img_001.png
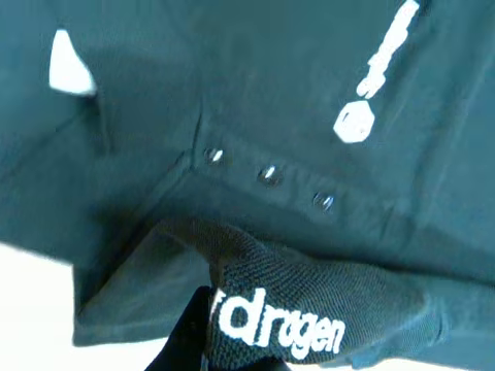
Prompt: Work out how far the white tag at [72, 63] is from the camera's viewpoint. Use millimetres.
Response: Around 173 millimetres.

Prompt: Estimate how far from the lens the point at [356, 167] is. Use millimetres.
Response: Around 229 millimetres.

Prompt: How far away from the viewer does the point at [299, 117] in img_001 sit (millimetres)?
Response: Around 214 millimetres.

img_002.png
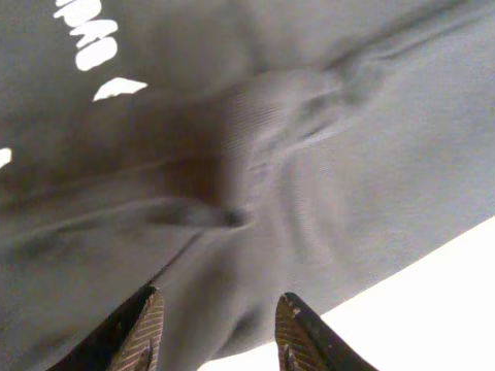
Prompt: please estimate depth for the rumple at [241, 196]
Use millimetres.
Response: Around 160 millimetres.

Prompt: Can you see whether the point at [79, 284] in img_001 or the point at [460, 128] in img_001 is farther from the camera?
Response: The point at [460, 128] in img_001.

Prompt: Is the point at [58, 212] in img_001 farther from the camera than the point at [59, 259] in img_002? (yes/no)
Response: Yes.

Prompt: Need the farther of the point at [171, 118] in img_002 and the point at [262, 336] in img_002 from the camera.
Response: The point at [262, 336] in img_002.

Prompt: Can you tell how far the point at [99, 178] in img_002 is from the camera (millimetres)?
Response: Around 143 millimetres.

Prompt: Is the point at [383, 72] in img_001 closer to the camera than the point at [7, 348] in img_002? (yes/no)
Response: No.

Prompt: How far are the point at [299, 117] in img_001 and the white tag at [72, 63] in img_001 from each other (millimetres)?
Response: Around 135 millimetres.

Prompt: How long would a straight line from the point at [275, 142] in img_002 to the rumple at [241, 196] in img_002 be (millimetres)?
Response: Around 29 millimetres.

